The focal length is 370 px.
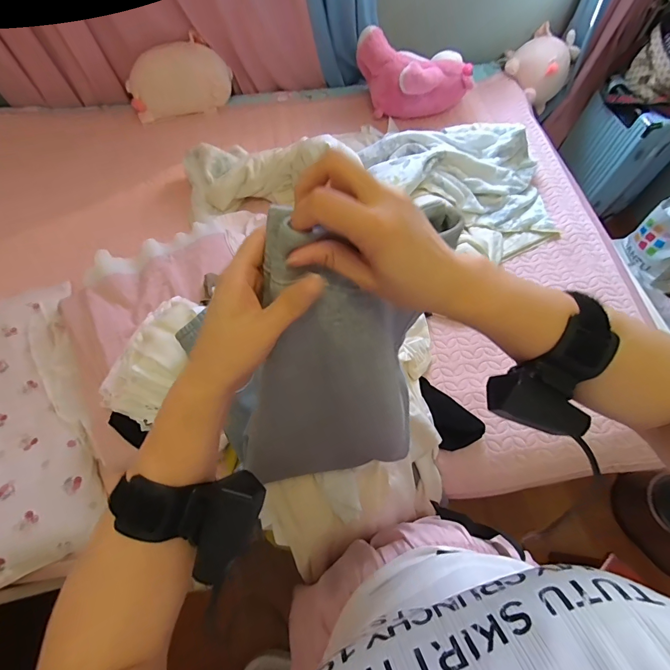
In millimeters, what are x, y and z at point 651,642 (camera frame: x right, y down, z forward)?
(147, 143, 173)

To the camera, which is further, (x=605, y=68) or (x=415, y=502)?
(x=605, y=68)

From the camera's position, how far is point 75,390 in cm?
85.1

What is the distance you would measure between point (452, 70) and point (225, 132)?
79.6cm

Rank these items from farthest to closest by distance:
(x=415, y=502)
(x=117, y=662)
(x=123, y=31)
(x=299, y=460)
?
1. (x=123, y=31)
2. (x=415, y=502)
3. (x=299, y=460)
4. (x=117, y=662)

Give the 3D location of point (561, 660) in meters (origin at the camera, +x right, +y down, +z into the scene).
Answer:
(0.110, 0.158, 0.180)

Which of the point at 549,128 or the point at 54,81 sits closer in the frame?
the point at 54,81

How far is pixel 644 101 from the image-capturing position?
1.335 metres

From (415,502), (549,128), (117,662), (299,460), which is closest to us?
(117,662)

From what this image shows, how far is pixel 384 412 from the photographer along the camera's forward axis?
0.405 m

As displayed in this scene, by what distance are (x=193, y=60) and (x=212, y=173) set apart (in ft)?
1.593

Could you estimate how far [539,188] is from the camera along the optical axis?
123.4 centimetres

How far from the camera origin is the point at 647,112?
1.310 meters

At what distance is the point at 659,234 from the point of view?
1.377 meters

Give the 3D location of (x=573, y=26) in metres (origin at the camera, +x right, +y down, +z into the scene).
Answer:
(0.886, -1.145, 1.383)

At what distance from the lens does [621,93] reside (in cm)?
138.8

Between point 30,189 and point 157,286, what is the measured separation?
644 mm

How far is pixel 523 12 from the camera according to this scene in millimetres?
1464

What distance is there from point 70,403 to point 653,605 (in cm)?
101.1

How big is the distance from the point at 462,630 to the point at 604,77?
75.83 inches

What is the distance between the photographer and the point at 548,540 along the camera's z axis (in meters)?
1.197

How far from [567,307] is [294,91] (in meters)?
1.518

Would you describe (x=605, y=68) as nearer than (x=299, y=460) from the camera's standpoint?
No
